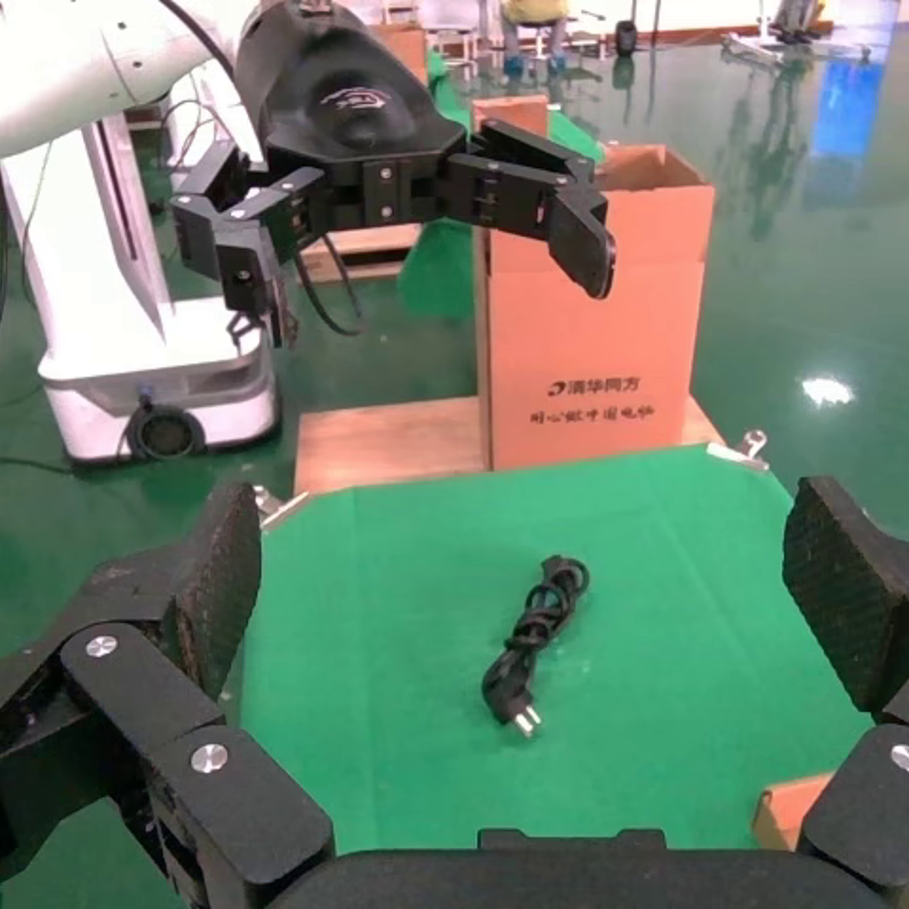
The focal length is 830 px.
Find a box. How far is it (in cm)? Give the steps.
Pixel: (584, 358)
Opposite edges: (478, 311), (699, 301)
Size in pixels = √((699 − 478)² + (311 − 301)²) = 221 px
Real size ≈ 40.0 cm
Distance = focal length × real size ÷ size in pixels = 830 × 40.0 ÷ 221 = 150.2 cm
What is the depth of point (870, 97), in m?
4.49
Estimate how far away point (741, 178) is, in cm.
358.2
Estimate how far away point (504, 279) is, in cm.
144.3
